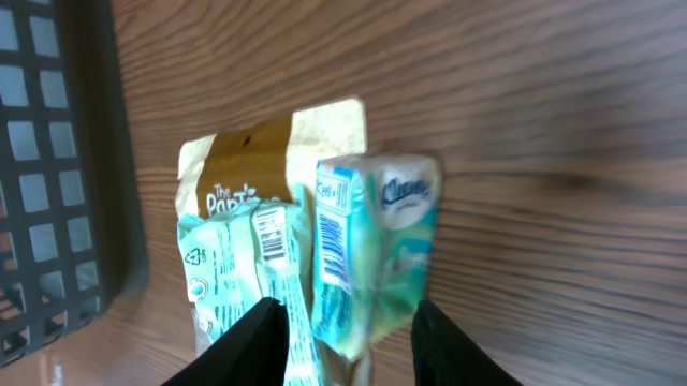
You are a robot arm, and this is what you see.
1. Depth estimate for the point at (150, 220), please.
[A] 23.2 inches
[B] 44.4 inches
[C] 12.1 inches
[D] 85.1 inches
C
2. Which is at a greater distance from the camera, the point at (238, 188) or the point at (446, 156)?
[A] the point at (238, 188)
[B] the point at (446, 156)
A
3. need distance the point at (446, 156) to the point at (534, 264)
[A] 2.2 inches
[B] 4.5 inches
A
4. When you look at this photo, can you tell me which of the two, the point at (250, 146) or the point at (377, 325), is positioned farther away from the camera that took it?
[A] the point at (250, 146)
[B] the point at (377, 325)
A
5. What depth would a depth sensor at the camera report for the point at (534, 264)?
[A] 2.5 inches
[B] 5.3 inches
B
